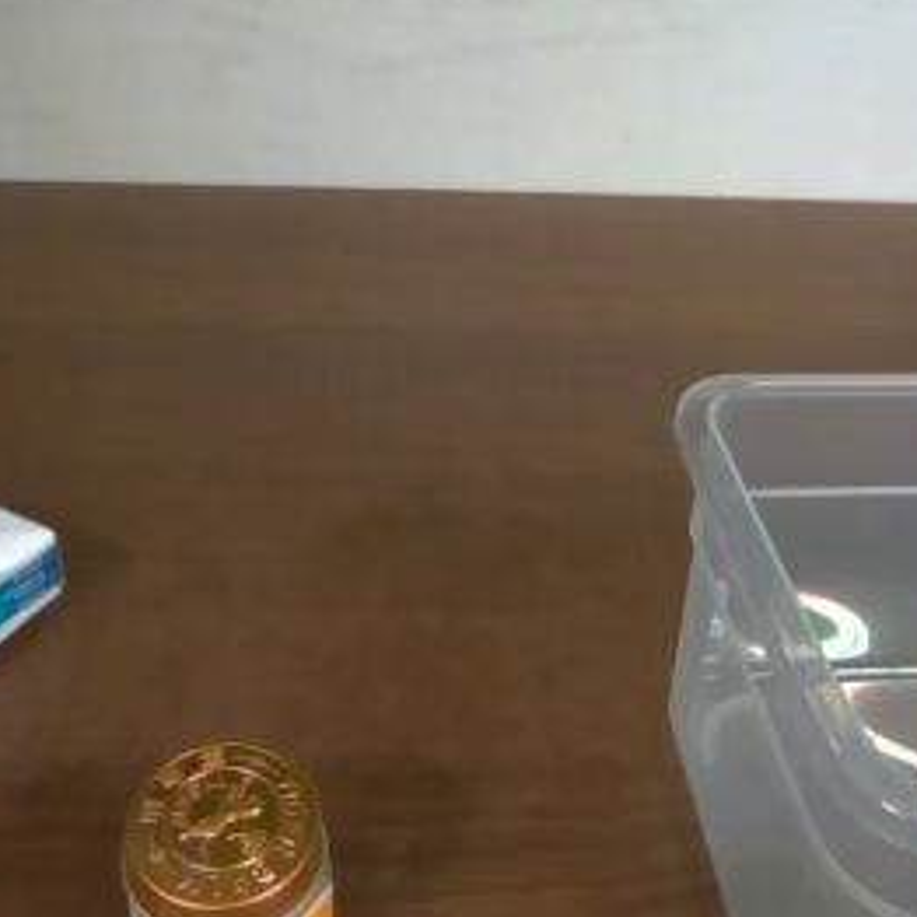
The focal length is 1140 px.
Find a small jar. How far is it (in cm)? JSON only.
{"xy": [232, 887], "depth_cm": 21.4}
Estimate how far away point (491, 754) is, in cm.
30.4
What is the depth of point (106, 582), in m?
0.357
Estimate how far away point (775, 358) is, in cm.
49.7
